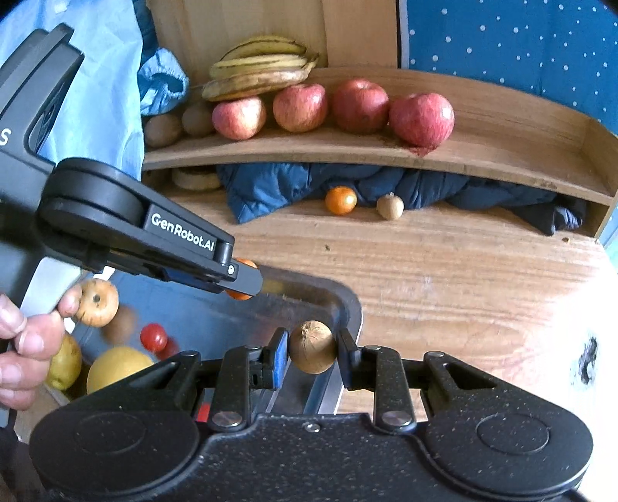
Since the orange fruit at (x=342, y=199) won't move, the metal tray at (x=209, y=323) must go to the right in the image to meet it.
Looking at the image, the orange fruit at (x=342, y=199) is positioned relative to the metal tray at (x=209, y=323) in this vertical direction: up.
